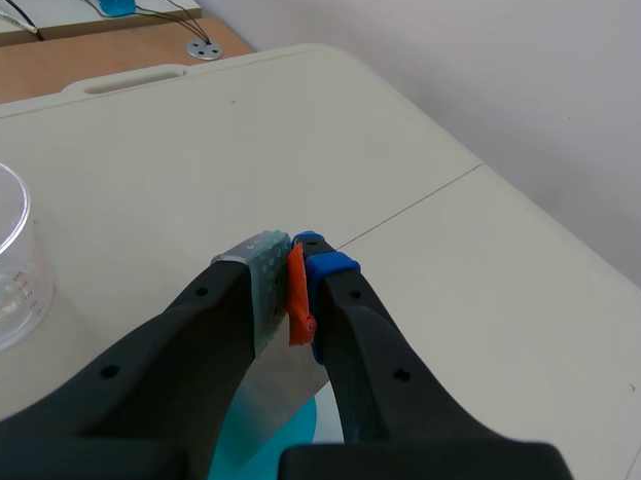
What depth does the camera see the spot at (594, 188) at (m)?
Approx. 0.496 m
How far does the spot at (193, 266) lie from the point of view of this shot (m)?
Approx. 0.295 m
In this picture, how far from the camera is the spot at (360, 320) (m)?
Approx. 0.080 m
